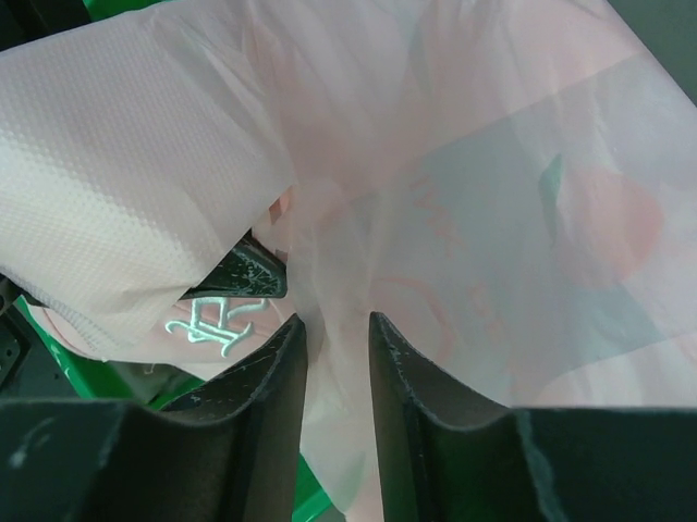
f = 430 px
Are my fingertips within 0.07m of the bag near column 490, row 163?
No
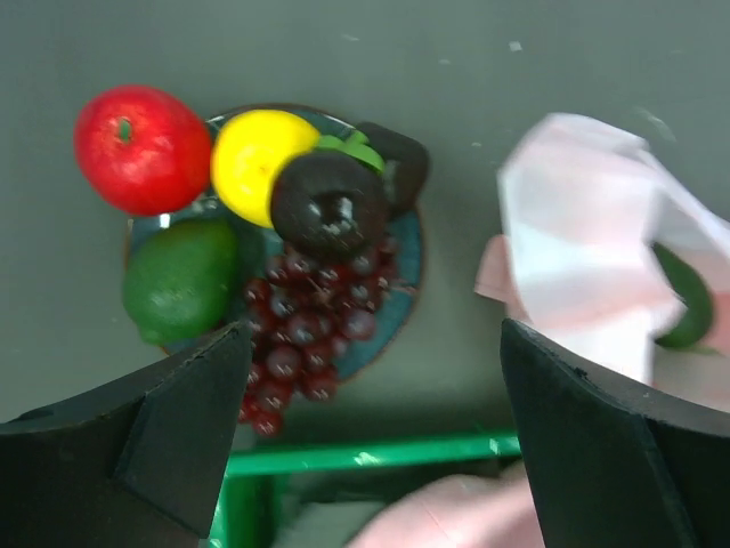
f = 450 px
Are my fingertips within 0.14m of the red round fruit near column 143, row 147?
No
